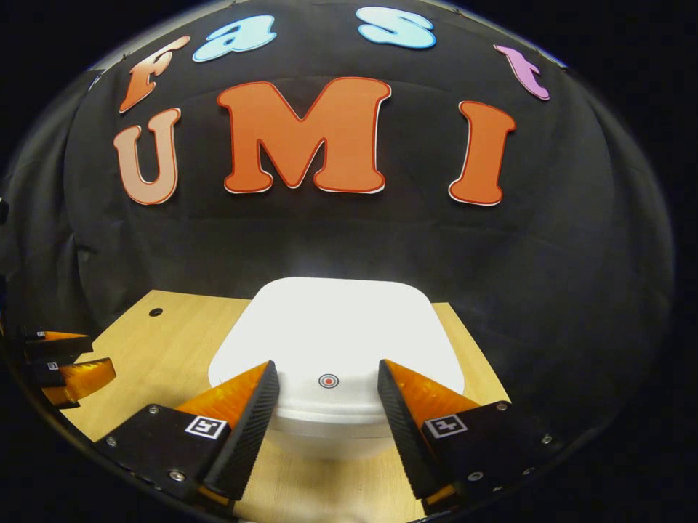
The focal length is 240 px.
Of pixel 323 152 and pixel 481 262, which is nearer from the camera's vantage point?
pixel 323 152

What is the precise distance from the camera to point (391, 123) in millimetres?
405

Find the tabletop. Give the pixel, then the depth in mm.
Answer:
(163,349), 460 mm

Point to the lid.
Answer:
(331, 327)

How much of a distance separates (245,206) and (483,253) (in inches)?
25.82

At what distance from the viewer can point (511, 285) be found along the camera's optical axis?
61.5 centimetres

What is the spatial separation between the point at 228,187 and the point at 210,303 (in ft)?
1.540

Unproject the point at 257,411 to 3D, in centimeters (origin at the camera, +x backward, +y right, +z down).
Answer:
(-8.9, -4.5, 8.8)

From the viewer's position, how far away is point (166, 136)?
0.399 metres

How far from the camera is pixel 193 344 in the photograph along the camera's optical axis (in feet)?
1.674

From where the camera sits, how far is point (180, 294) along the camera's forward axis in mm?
722

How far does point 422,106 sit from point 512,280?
607 mm

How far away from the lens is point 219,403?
0.082 metres

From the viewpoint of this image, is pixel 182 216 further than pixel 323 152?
Yes

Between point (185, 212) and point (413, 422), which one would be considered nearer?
point (413, 422)

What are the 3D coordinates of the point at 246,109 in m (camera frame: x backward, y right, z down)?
(-0.381, -0.217, -0.396)

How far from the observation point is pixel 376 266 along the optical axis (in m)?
0.625

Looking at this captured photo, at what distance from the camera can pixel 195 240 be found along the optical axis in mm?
602

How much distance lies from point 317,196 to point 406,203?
0.206m
